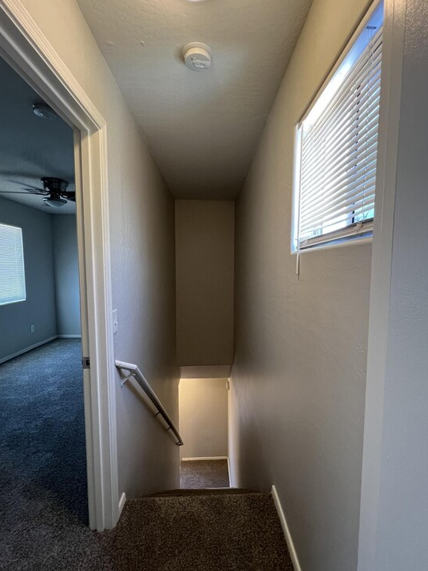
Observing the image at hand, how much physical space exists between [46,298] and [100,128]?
5035 millimetres

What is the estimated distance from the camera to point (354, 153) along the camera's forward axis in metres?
0.73

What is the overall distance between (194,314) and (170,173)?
2073 millimetres

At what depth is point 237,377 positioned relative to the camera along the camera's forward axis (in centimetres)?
345

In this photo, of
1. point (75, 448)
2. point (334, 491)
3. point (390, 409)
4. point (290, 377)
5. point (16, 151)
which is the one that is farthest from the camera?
point (16, 151)

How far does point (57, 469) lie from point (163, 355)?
134 centimetres

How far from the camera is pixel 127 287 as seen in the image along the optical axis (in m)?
1.68

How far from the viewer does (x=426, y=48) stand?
16.2 inches

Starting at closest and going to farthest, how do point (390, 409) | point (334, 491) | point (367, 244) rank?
point (390, 409)
point (367, 244)
point (334, 491)

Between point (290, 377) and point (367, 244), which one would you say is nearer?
point (367, 244)

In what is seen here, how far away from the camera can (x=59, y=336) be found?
5557 mm

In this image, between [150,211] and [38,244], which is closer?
[150,211]

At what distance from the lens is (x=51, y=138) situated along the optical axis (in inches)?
90.9

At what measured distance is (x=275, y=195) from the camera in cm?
149

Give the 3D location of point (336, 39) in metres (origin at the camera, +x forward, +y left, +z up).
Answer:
(0.78, -0.37, 0.74)

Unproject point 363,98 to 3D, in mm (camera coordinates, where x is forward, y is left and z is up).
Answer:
(670, -395, 489)

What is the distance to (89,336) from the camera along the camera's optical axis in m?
1.25

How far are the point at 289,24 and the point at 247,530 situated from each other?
235 centimetres

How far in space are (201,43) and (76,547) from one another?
2398mm

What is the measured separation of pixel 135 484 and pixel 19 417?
1535 mm

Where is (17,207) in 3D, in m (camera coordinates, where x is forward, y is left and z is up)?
(4.54, 3.34, 1.32)

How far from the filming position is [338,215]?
81 cm

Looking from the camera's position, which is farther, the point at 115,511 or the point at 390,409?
the point at 115,511
